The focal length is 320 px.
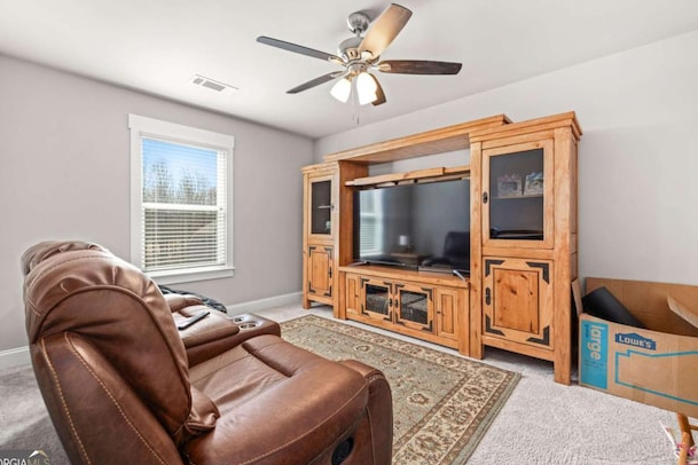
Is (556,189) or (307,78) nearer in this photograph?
(556,189)

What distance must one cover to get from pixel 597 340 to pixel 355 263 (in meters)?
2.38

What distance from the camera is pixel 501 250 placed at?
2.61 m

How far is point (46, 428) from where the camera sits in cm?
177

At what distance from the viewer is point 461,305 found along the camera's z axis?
2826 mm

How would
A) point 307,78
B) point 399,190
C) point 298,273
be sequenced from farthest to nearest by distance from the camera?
1. point 298,273
2. point 399,190
3. point 307,78

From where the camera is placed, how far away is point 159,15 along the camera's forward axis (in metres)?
2.04

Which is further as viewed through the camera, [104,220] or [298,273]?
[298,273]

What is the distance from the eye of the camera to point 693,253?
91.8 inches

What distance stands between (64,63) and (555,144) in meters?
3.93

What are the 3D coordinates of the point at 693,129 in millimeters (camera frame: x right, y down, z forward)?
(2472, -736, 2324)

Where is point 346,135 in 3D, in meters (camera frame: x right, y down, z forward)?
(-0.04, -1.39, 4.58)

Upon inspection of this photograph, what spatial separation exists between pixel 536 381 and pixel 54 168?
13.9 ft

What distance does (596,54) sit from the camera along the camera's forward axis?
2.58 meters

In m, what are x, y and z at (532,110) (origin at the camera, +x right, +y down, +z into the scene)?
(1.70, -1.13, 2.98)

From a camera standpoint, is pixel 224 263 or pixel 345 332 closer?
pixel 345 332

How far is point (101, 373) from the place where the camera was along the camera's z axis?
617mm

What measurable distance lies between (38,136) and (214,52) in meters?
1.68

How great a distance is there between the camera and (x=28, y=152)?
8.55 feet

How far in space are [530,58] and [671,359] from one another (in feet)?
7.65

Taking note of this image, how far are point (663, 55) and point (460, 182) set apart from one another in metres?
1.67

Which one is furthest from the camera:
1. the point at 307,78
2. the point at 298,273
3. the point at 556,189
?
the point at 298,273

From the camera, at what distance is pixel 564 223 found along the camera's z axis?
7.53 feet
